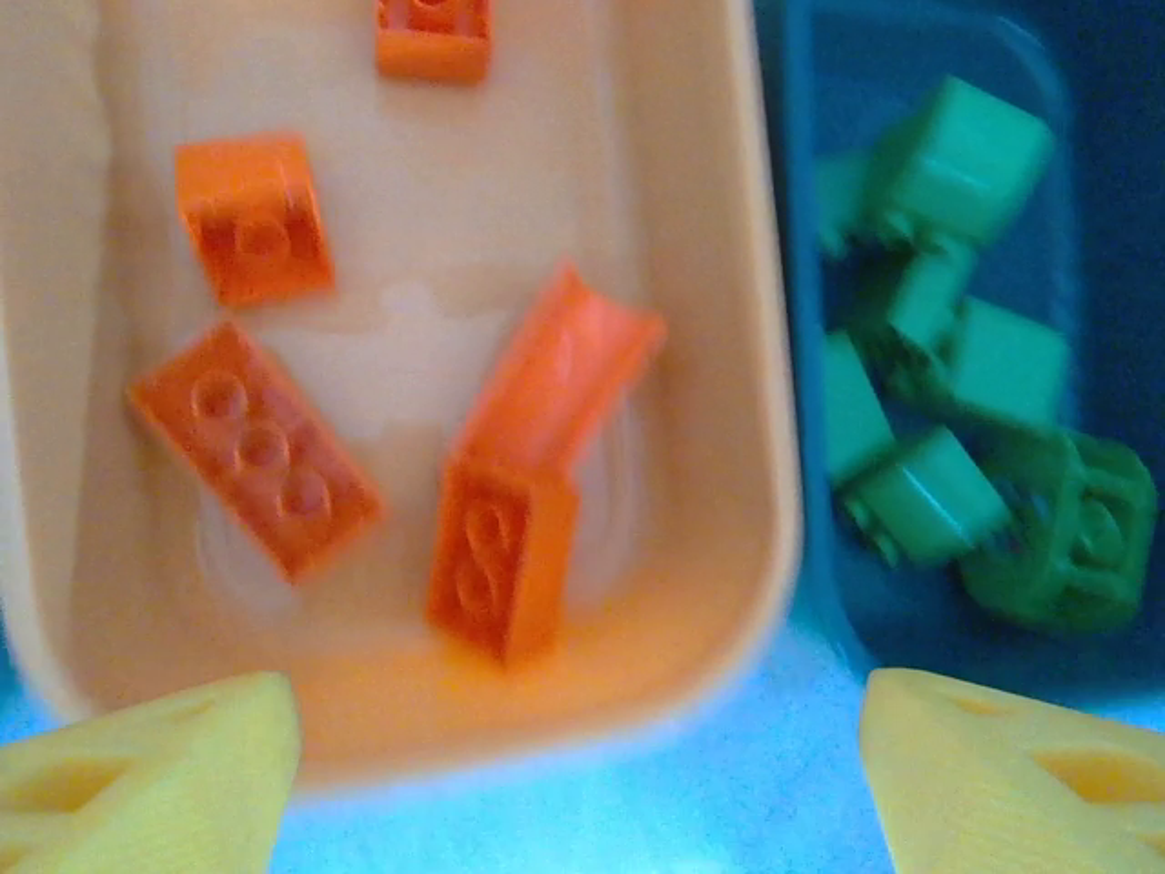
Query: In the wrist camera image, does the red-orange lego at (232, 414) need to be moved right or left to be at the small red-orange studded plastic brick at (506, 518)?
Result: right
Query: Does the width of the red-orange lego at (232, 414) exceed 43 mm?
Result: no
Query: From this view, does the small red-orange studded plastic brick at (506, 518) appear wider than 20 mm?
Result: yes
